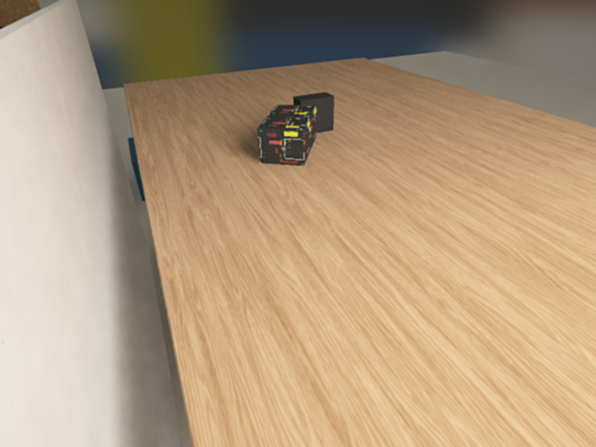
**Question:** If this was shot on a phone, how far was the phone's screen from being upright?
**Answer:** Around 33°

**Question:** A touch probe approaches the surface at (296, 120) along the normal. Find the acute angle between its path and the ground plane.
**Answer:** Around 90°

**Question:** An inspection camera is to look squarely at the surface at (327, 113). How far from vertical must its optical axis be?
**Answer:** Around 90°

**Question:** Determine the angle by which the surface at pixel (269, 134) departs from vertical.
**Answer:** Around 0°

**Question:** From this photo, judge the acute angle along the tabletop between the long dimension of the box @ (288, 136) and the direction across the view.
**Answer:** Around 79°

